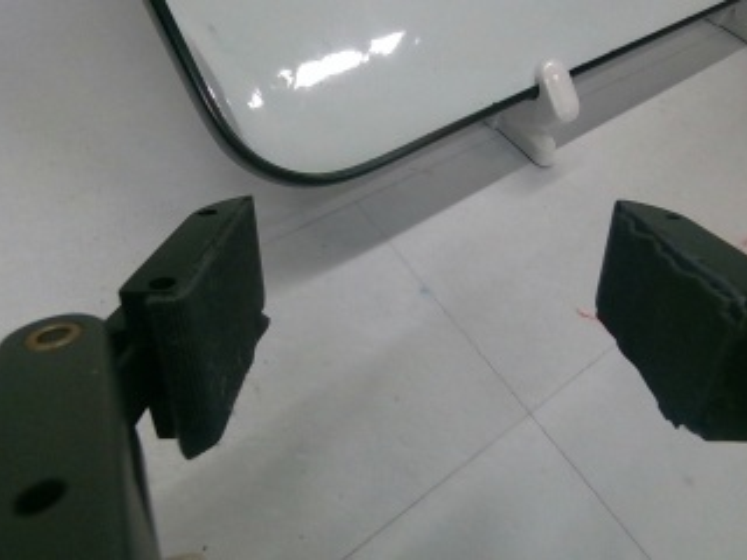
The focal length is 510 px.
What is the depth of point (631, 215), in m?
0.097
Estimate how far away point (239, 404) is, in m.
0.139
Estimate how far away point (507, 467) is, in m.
0.138
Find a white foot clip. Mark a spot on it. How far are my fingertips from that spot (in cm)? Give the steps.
Where the fingertips would meet: pixel (423, 258), depth ~ 10.8 cm
White foot clip: pixel (531, 122), depth ~ 19.0 cm
Ahead = object depth - fingertip depth = 19.0 - 10.8 = 8.2 cm
Right of the fingertips ~ 4.4 cm
Down from the fingertips ~ -5.5 cm
Distance = sqrt(ahead**2 + right**2 + down**2) = sqrt(8.2**2 + 4.4**2 + (-5.5)**2) = 10.8 cm
